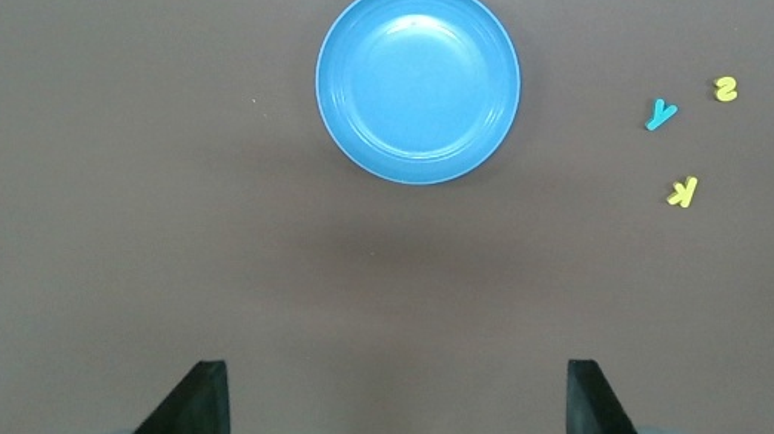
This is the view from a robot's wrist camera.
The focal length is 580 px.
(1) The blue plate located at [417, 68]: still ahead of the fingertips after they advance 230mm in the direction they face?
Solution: Yep.
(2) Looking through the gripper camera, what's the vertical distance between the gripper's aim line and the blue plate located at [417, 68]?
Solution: Up: 112mm.
